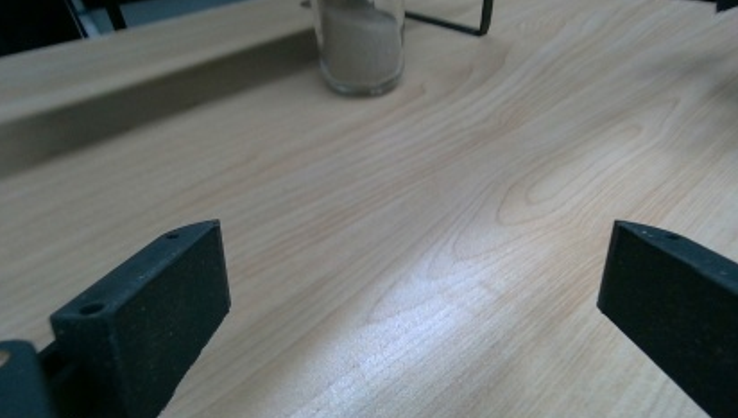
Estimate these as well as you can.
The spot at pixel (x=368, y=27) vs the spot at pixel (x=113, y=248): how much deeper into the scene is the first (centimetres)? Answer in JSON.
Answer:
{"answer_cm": 6.0}
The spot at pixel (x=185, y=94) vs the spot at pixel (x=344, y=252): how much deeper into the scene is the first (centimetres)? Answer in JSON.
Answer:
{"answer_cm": 11.0}
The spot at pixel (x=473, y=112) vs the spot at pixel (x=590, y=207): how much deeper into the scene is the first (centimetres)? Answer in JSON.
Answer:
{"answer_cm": 6.2}
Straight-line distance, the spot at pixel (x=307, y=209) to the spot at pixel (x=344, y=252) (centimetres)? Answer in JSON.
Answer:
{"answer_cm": 3.0}
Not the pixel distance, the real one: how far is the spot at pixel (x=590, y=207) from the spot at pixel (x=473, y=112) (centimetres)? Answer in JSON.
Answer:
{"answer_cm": 8.9}
